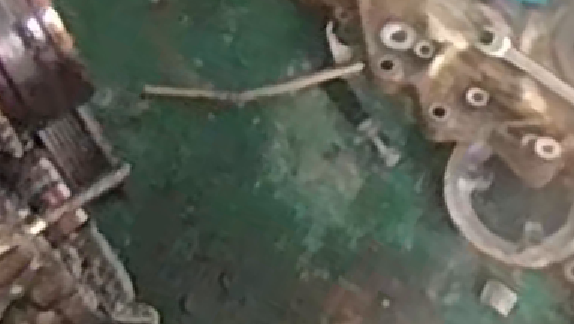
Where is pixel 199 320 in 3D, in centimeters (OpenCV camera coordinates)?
(-6.5, 11.9, 83.7)

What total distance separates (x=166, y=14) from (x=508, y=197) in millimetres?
323

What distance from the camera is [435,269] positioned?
84.3 centimetres

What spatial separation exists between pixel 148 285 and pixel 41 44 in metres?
0.541

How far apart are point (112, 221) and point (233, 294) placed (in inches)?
4.28

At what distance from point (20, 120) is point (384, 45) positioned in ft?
1.766

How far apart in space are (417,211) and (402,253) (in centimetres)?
3.5

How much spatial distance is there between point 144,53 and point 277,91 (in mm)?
125

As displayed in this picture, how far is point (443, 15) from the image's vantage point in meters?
0.851

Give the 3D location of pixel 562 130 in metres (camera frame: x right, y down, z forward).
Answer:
(0.205, -0.023, 0.807)

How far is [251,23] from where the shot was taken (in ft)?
2.998

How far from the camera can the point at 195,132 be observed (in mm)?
885

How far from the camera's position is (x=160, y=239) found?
0.857 m

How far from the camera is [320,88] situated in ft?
2.943

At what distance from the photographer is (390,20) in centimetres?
85.2

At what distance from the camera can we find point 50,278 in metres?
0.598

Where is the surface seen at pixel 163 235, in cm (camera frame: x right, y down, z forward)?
(-9.5, 5.6, 85.8)

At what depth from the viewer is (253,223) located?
861 mm
